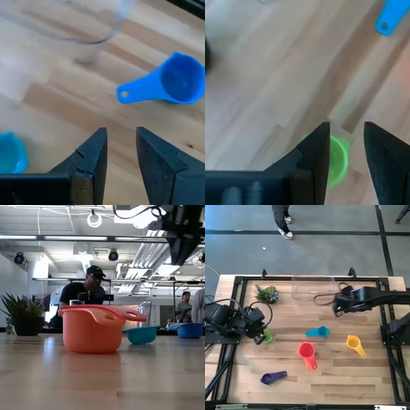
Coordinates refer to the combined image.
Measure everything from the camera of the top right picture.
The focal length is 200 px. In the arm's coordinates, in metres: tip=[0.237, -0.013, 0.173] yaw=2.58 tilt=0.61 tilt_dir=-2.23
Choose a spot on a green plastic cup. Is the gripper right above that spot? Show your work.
Green plastic cup: at (337, 160)
Going straight down, the gripper lands at: (330, 142)
Gap right in the picture ≈ 0.008 m
Gap up in the picture ≈ -0.024 m
Picture right, in the arm's axes = (cos(yaw), sin(yaw)) = (cos(2.58), sin(2.58)) = (-0.846, 0.533)
Picture up, in the arm's axes = (-sin(yaw), cos(yaw)) = (-0.533, -0.846)
Move = gap right × picture right + gap up × picture up = 0.008 × (-0.846, 0.533) + (-0.024) × (-0.533, -0.846) = (0.006, 0.025) m
Goal = tip + move = (0.237, -0.013) + (0.006, 0.025) = (0.243, 0.012) m
Length of the move = √(0.006² + 0.025²) = 0.026 m
Lined up (within 0.02 m)? 0.026 ≥ 0.02, so no
